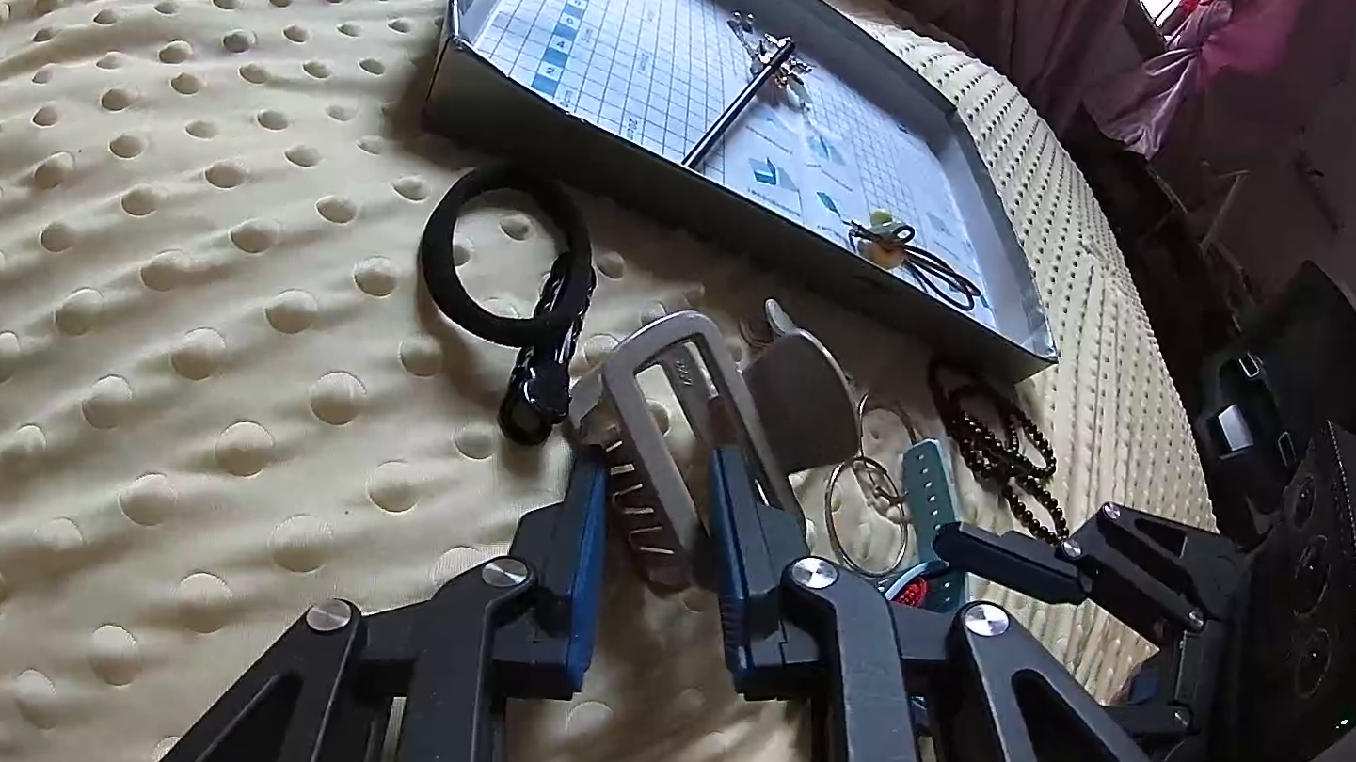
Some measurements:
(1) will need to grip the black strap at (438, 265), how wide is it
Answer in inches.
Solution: Approx. 1.8 inches.
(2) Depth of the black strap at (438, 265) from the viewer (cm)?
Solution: Approx. 12.5 centimeters.
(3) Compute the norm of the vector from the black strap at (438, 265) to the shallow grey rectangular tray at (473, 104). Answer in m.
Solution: Approx. 0.061 meters.
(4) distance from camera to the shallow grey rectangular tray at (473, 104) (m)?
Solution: Approx. 0.158 meters.
